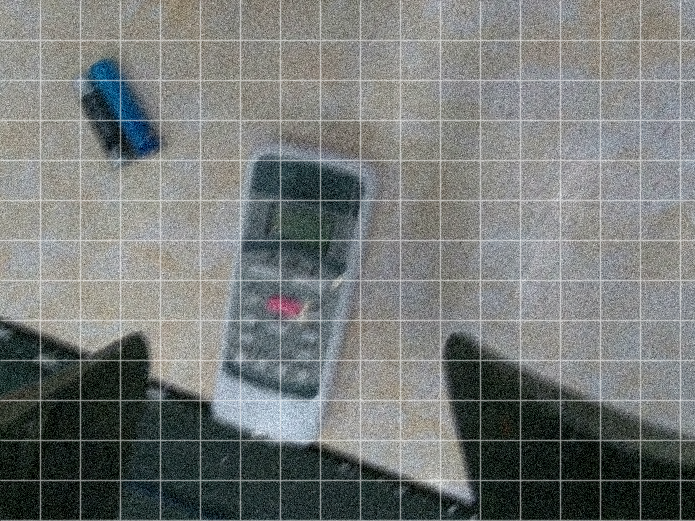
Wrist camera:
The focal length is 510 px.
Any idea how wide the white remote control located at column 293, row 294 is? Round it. ~5 cm
